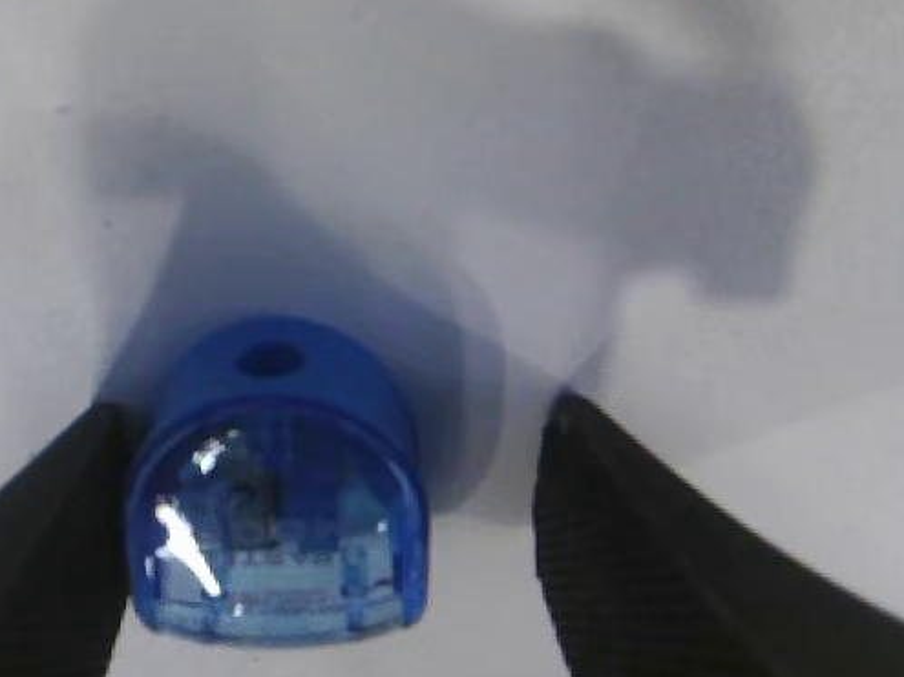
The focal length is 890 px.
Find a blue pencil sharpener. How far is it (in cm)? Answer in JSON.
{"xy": [280, 506], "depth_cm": 10.2}
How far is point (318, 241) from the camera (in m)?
0.11
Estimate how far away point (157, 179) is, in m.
0.10
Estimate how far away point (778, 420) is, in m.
0.12
